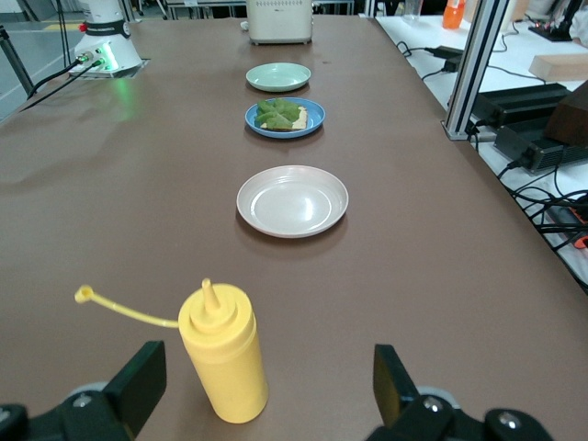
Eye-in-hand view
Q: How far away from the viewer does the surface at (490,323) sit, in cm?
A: Roughly 45.9 centimetres from the viewpoint.
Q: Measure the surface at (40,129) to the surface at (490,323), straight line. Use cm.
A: I'd say 107.0 centimetres.
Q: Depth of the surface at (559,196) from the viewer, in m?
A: It's roughly 0.650 metres from the lens.
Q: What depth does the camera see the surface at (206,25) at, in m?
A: Estimated at 1.645 metres.
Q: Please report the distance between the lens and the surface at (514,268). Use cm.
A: Around 52.7 centimetres.
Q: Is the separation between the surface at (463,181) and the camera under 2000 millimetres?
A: yep
